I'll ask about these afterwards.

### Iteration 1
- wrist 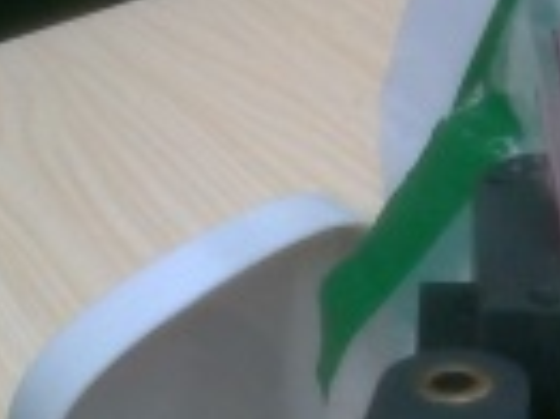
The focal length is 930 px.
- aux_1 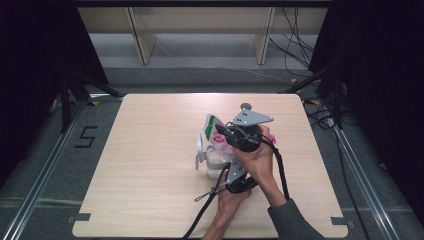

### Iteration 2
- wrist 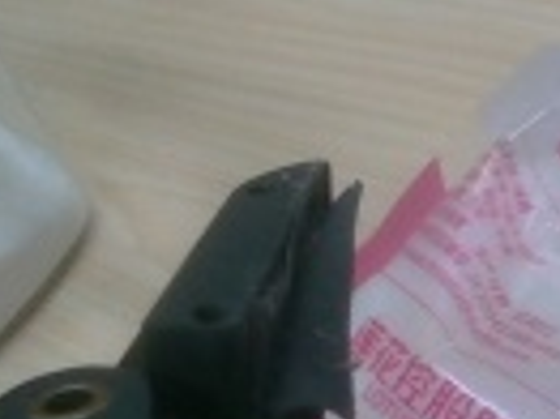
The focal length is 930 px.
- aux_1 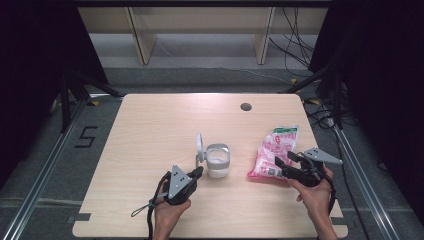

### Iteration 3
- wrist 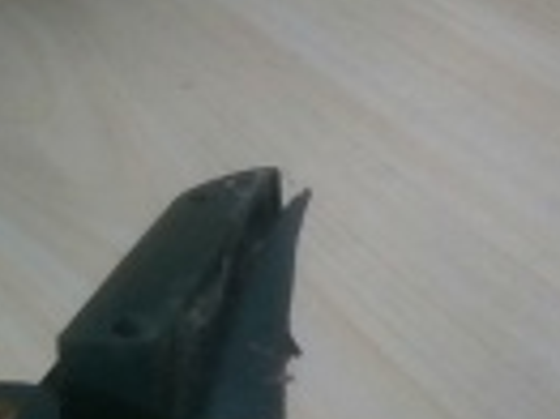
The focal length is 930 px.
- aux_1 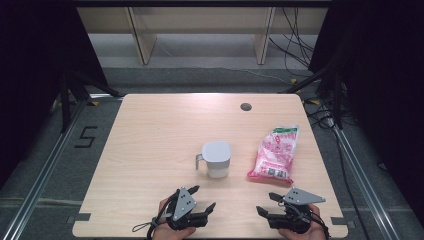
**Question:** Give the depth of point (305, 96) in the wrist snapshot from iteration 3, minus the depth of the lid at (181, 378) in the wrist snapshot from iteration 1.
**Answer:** 4.7cm

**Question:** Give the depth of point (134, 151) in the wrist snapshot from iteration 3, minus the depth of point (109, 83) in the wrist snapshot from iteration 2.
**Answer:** -12.4cm

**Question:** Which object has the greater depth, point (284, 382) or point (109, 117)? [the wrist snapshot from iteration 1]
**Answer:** point (109, 117)

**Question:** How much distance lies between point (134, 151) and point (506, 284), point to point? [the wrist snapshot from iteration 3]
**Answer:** ~8.8cm

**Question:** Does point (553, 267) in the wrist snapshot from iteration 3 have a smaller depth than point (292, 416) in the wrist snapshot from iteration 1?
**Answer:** yep

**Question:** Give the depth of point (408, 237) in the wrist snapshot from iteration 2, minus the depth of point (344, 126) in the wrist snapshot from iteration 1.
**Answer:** -27.2cm

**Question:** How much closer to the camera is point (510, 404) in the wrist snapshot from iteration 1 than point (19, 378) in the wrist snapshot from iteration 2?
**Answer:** 18.4cm

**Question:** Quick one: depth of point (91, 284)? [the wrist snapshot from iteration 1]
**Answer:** ~39.5cm

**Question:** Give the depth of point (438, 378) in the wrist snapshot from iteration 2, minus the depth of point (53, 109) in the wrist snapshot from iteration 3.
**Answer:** -6.9cm

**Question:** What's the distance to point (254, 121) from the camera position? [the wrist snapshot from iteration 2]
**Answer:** ~29.7cm

